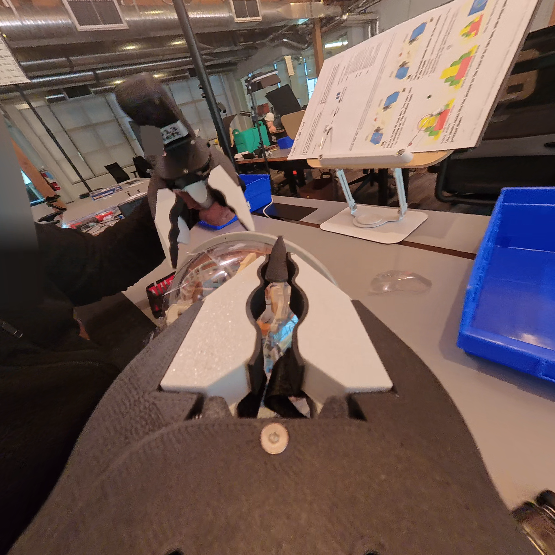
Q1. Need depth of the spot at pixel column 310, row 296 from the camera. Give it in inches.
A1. 3.8

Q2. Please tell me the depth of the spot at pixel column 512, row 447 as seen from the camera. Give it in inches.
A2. 8.2

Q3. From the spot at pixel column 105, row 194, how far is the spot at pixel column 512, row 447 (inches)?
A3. 94.1

